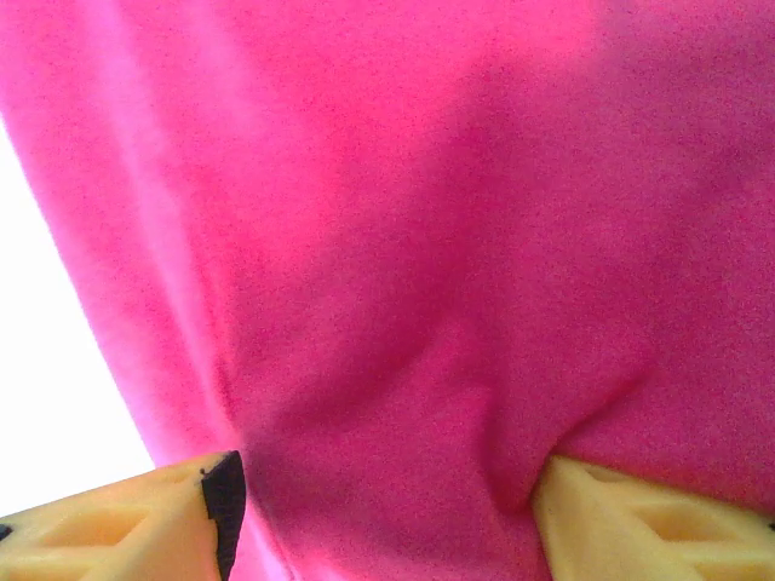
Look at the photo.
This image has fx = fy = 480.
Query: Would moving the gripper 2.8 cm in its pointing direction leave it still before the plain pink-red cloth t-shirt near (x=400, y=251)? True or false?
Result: False
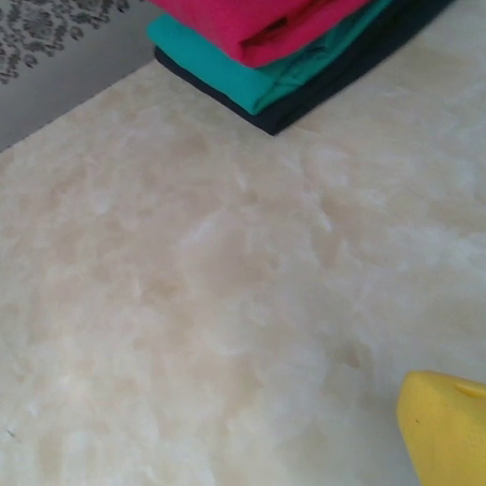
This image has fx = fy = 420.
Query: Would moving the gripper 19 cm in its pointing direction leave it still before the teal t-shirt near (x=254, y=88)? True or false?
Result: True
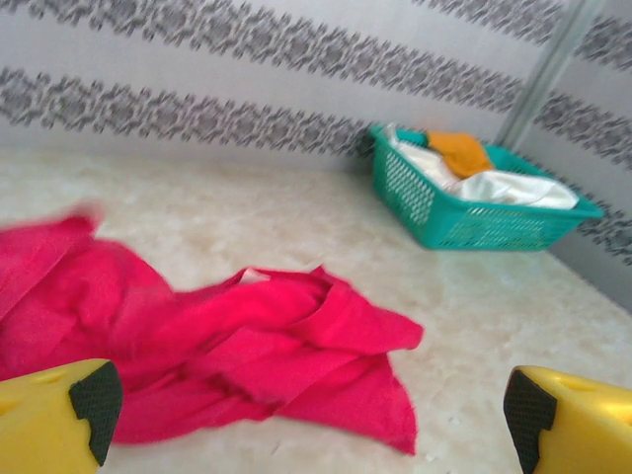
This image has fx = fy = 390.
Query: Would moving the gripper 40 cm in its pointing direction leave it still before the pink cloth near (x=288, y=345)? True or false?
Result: False
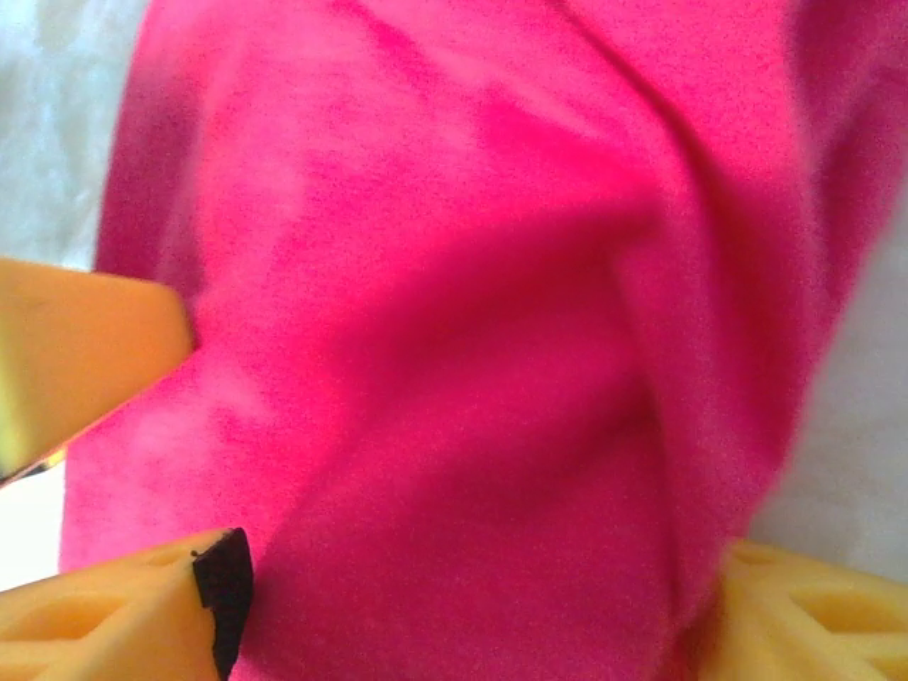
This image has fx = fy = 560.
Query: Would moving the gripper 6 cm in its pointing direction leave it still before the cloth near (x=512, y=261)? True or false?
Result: False
